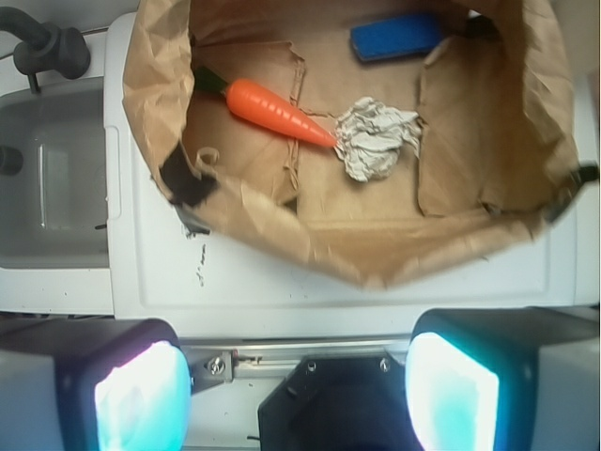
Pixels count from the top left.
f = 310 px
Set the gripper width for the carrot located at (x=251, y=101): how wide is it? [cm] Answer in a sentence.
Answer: Measured across, the carrot located at (x=251, y=101) comes to 2.4 cm.
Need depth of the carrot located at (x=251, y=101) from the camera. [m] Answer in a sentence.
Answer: The z-distance from the camera to the carrot located at (x=251, y=101) is 0.242 m.
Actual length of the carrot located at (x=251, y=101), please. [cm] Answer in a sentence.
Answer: In the real world, the longest dimension of the carrot located at (x=251, y=101) is about 9.8 cm.
